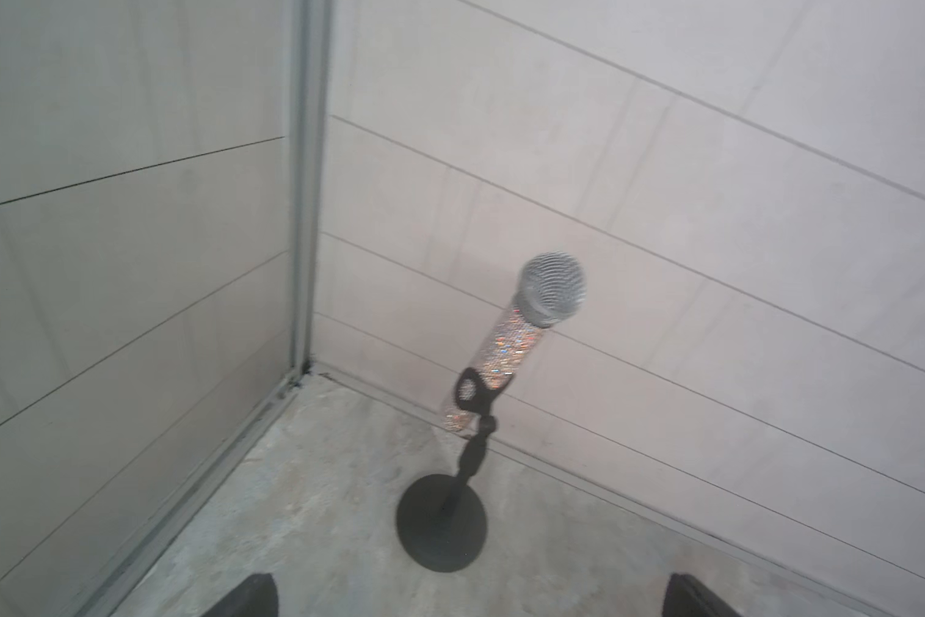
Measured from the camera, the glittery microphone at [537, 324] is 333 mm away.
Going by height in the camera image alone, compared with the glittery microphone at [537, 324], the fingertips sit lower.
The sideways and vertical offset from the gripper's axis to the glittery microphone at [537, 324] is 50 mm to the right and 46 mm down.
